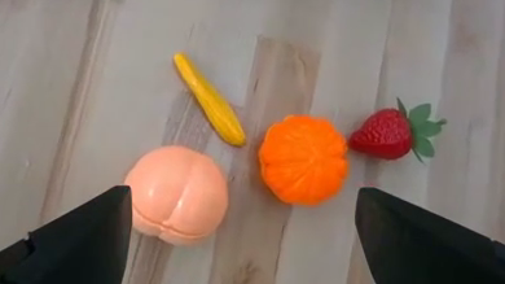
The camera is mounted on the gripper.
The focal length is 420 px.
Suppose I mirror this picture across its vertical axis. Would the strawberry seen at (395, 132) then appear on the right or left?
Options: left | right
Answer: left
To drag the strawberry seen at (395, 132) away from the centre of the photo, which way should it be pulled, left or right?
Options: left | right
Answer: right
